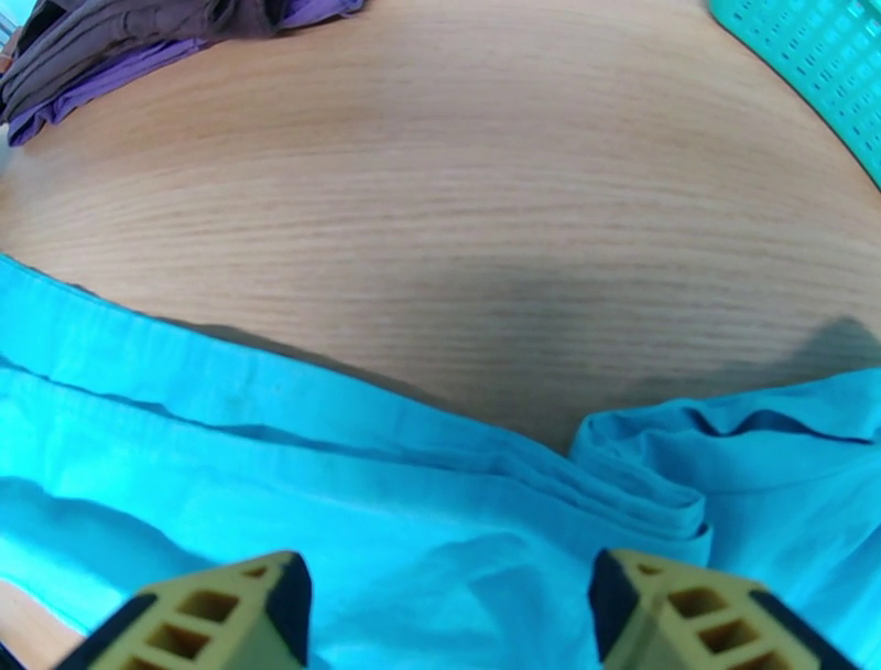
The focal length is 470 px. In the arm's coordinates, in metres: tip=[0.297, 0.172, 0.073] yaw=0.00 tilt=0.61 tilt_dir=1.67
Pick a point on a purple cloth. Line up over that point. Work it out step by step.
Purple cloth: pixel (115, 73)
Spot straight below the gripper: (472, 519)
Error right in the image ≈ -0.205 m
Error up in the image ≈ 0.222 m
Image right, in the arm's axes = (cos(yaw), sin(yaw)) = (cos(0.00), sin(0.00)) = (1.000, 0.000)
Image up, in the arm's axes = (-sin(yaw), cos(yaw)) = (0.000, 1.000)
Move = error right × image right + error up × image up = -0.205 × (1.000, 0.000) + 0.222 × (0.000, 1.000) = (-0.205, 0.222) m
New position = tip + move = (0.297, 0.172) + (-0.205, 0.222) = (0.092, 0.394) m
Distance to move = √((-0.205)² + 0.222²) = 0.302 m
Lined up to begin with (within 0.02 m)? 0.302 ≥ 0.02, so no
